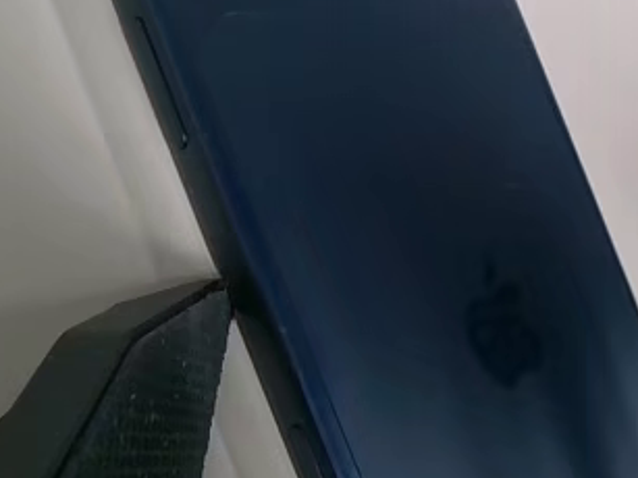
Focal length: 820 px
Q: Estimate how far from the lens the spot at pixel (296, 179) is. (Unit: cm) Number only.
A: 10.5
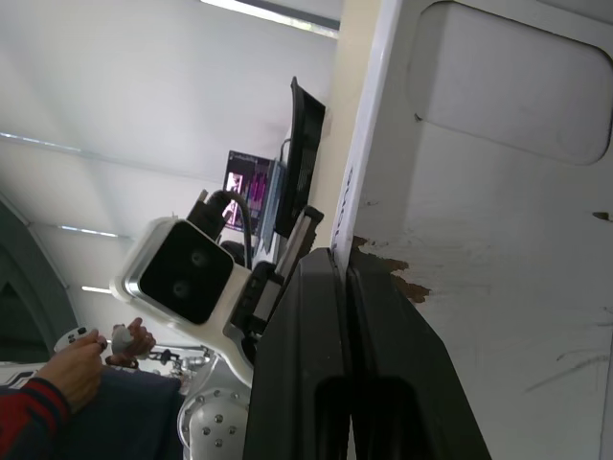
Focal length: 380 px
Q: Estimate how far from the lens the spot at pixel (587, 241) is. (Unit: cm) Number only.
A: 11.0
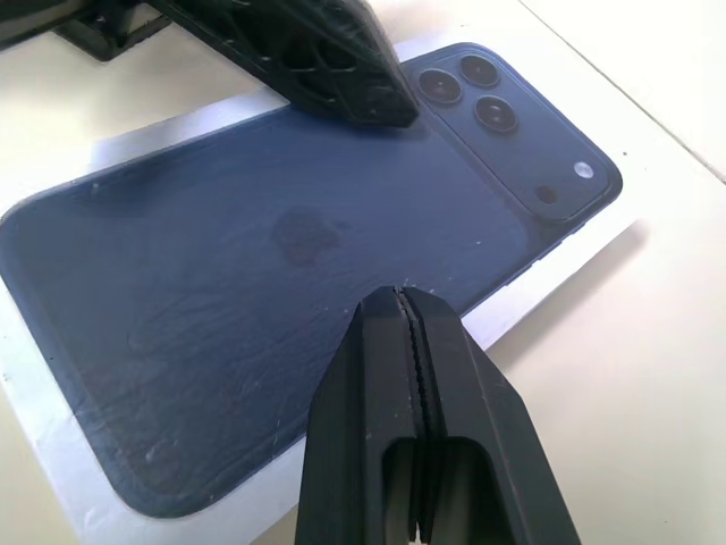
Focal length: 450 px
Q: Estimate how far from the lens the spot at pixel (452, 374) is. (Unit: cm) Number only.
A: 6.6
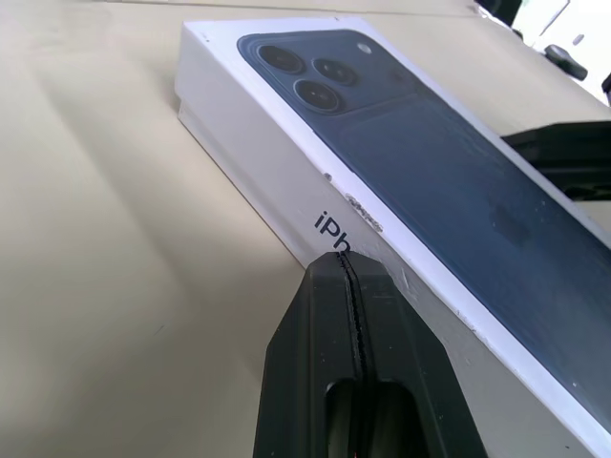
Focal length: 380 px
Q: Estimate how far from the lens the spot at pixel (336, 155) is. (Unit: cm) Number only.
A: 10.2
